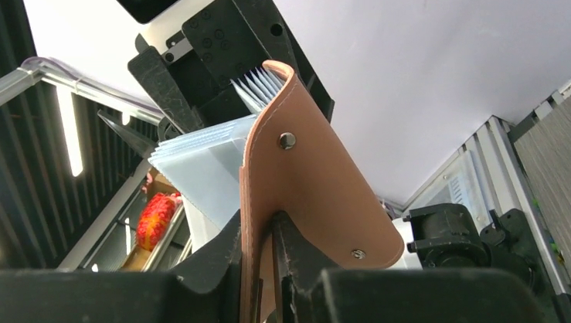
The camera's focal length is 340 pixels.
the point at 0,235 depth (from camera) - 250.2 centimetres
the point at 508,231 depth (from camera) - 45.6 centimetres
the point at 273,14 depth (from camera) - 20.6 centimetres
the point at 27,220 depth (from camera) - 274.5 centimetres
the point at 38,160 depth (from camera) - 261.5 centimetres
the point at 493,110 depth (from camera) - 61.1 centimetres
